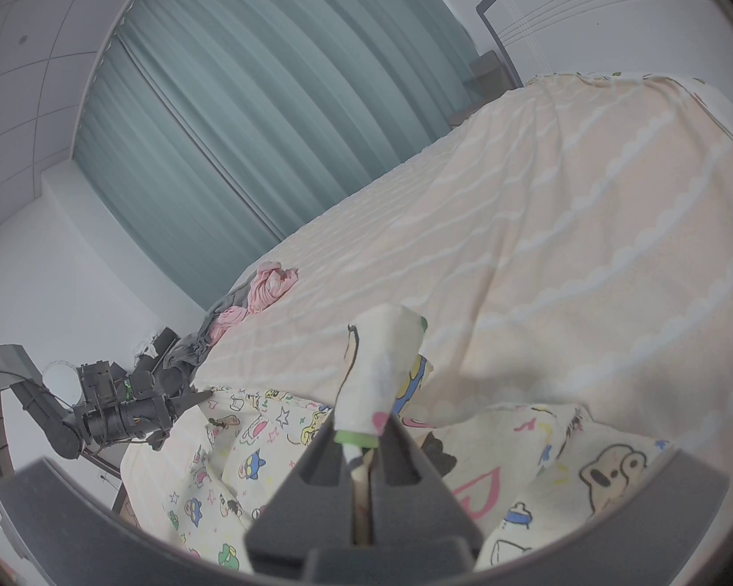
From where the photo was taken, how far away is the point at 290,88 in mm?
966

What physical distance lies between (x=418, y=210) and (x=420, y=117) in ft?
3.477

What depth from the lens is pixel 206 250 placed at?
177.9cm

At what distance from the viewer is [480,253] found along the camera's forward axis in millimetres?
259

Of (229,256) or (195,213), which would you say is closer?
(195,213)

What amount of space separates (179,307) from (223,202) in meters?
1.460

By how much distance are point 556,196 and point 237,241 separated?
6.562 ft

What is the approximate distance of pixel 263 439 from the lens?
267 millimetres

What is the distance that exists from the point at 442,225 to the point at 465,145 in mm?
256

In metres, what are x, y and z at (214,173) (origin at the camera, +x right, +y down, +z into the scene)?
(-1.098, -0.856, 1.320)

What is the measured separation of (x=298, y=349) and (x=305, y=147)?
1.309 metres

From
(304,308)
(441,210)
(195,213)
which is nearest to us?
(441,210)

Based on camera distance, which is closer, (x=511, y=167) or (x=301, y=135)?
(x=511, y=167)

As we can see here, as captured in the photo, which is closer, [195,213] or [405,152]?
[405,152]

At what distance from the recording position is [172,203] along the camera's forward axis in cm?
148.7

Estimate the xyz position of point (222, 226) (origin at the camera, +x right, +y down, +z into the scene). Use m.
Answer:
(-1.171, -0.533, 1.607)

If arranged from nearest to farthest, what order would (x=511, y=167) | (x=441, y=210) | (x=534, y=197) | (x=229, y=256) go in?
(x=534, y=197)
(x=511, y=167)
(x=441, y=210)
(x=229, y=256)

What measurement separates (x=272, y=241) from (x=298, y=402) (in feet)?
5.447

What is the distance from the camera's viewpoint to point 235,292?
2.422 feet

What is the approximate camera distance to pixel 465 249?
289mm

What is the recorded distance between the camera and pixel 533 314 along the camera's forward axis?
0.581 ft

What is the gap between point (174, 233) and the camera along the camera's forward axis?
168.5 centimetres

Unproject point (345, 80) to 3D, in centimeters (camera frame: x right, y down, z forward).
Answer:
(-10.0, -115.0, 93.8)
